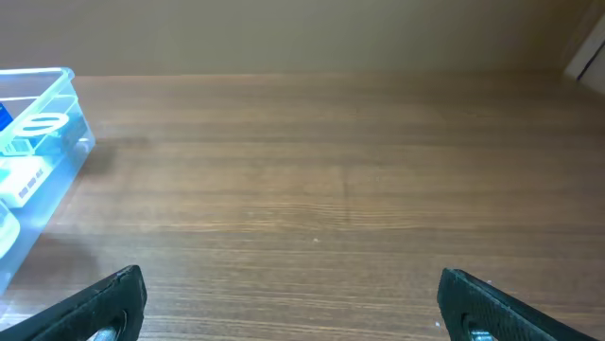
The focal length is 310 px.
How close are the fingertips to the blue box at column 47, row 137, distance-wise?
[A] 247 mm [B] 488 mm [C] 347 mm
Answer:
C
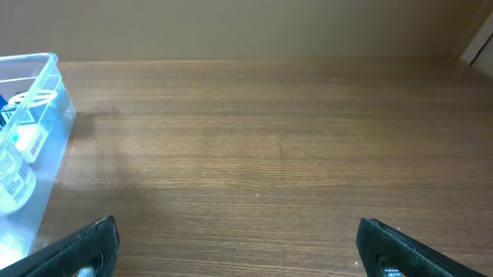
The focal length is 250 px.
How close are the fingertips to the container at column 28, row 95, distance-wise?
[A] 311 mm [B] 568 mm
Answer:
A
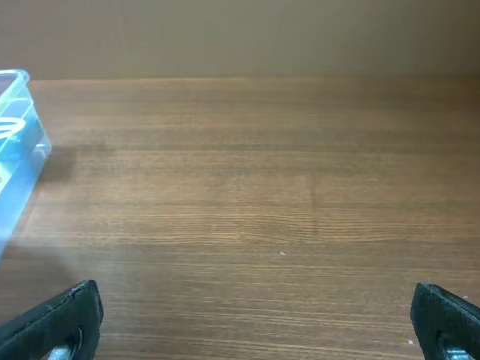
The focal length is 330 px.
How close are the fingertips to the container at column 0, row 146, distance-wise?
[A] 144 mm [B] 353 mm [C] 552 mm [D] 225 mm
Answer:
B
